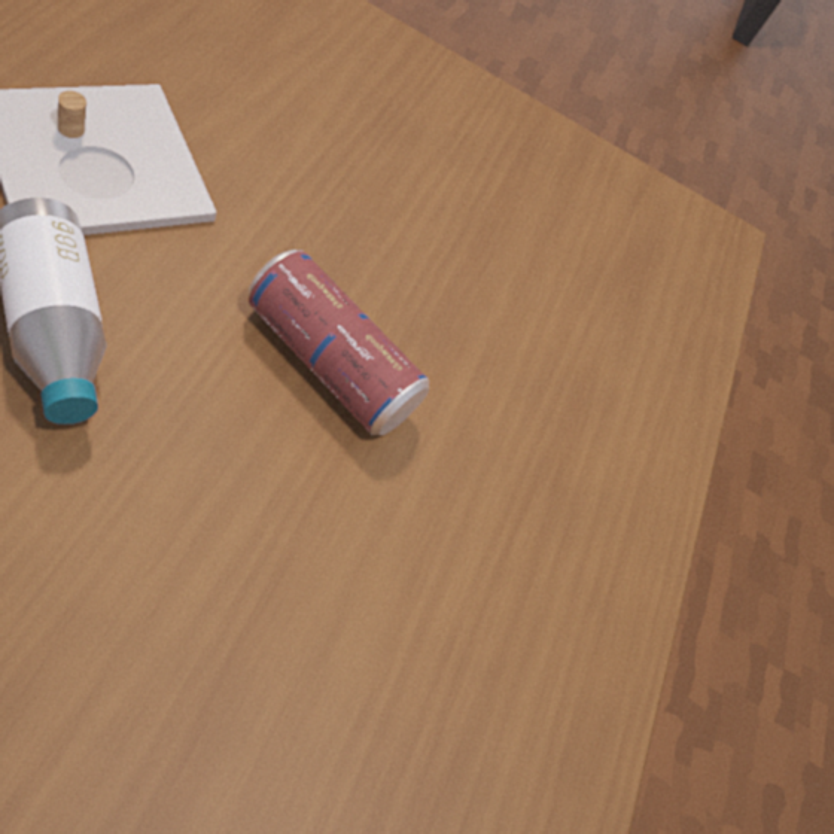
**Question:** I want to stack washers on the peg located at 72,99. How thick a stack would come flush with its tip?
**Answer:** Around 2.7cm

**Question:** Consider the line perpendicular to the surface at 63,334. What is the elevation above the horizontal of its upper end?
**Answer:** Around 64 degrees

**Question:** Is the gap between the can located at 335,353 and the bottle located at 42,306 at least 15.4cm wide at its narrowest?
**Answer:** No

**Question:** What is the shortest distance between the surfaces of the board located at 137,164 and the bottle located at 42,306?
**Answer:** Around 1.0cm

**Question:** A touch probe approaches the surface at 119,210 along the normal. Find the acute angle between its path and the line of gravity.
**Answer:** Around 0 degrees

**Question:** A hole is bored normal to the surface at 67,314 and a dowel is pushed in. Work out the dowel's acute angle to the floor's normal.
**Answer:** Around 10 degrees

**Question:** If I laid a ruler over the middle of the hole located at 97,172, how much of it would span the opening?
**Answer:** Around 5.2cm

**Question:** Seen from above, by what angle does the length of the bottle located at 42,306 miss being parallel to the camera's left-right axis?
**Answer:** Around 70 degrees

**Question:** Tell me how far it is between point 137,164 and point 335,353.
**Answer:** Around 22.2cm

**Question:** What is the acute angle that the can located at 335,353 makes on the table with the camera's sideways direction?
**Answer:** Around 44 degrees

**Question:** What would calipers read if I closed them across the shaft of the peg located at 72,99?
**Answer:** Around 1.9cm

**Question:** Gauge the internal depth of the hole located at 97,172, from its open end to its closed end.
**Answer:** Around 0.5cm

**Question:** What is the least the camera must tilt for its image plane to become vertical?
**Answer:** Around 52 degrees

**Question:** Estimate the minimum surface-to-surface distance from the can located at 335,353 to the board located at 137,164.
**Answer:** Around 7.6cm

